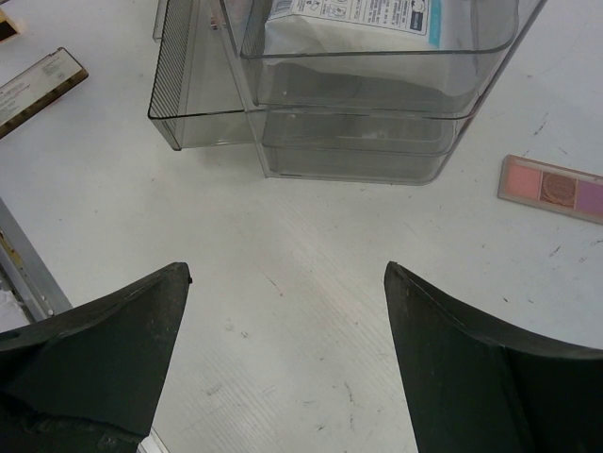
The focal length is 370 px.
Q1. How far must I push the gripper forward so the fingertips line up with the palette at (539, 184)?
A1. approximately 0.182 metres

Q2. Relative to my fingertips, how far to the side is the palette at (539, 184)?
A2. right 0.238 metres

